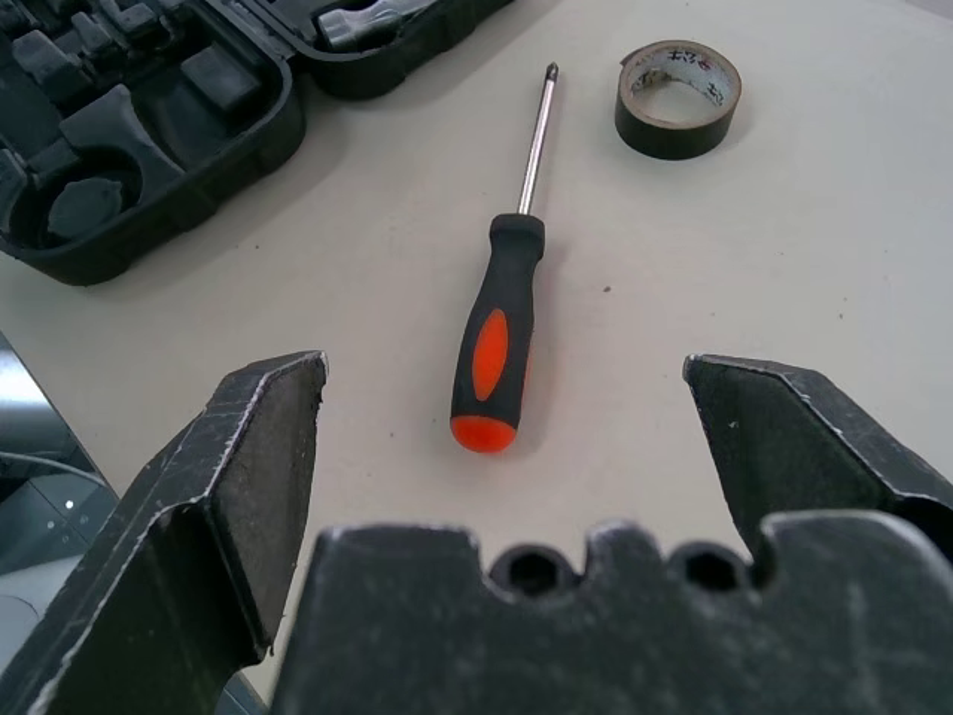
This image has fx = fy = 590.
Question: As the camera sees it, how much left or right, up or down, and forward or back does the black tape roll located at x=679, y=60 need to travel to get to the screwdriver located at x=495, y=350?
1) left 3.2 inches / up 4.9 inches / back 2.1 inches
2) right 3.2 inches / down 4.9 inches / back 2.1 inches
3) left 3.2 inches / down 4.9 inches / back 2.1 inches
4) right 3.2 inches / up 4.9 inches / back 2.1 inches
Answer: 3

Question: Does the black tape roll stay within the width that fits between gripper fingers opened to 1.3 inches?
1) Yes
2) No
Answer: 2

